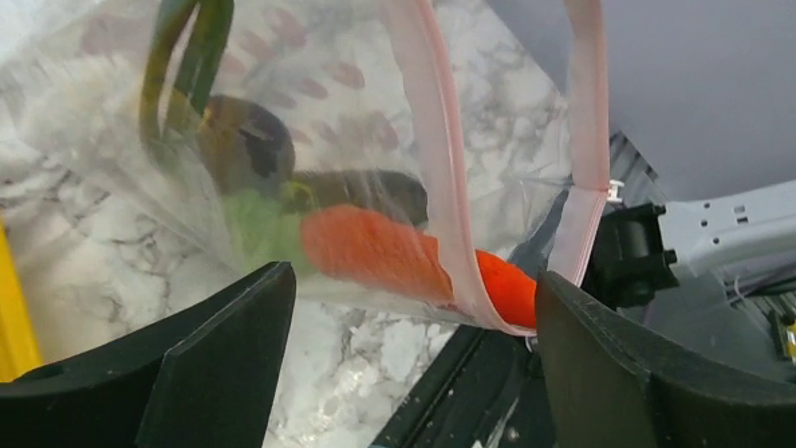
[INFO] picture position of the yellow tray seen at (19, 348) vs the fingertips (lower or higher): Lower
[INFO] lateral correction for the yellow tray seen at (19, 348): Left
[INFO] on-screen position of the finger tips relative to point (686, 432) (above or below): Above
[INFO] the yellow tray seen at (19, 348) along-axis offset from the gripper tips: 4.1 cm
